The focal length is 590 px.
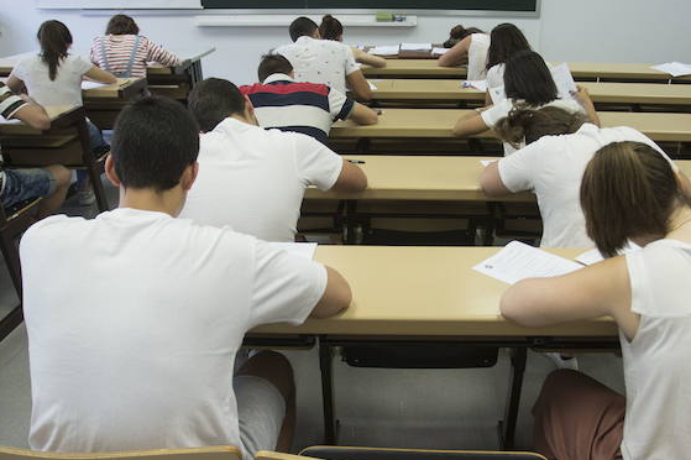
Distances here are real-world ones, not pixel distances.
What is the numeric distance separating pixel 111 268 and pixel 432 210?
1894 millimetres

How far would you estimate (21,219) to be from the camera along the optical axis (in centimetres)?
301

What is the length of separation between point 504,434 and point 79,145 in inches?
129

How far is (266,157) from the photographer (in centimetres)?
189

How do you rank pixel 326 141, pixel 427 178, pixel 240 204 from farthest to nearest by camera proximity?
pixel 326 141, pixel 427 178, pixel 240 204

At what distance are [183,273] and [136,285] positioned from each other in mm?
79

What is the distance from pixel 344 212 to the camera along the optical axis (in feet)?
8.34

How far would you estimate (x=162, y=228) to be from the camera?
1.10 metres

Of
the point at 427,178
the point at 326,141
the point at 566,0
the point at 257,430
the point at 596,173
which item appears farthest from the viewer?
the point at 566,0

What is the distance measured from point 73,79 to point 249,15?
3.46 meters

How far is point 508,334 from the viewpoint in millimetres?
1385

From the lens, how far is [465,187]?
2.13 metres

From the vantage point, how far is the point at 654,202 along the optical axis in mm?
1094

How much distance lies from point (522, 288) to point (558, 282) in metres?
0.11

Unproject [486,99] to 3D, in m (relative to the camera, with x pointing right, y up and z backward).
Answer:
(0.95, 0.87, -3.87)

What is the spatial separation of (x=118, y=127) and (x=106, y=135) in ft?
14.5

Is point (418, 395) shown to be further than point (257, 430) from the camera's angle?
Yes

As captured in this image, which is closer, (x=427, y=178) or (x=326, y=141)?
(x=427, y=178)

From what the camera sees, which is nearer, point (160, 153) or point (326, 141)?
point (160, 153)

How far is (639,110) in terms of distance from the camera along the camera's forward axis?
151 inches

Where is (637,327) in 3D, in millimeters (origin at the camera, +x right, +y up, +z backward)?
(520, -173, -1001)

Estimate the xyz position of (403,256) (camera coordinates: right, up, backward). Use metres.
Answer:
(0.17, -0.08, -1.63)

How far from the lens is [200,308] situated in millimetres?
1050
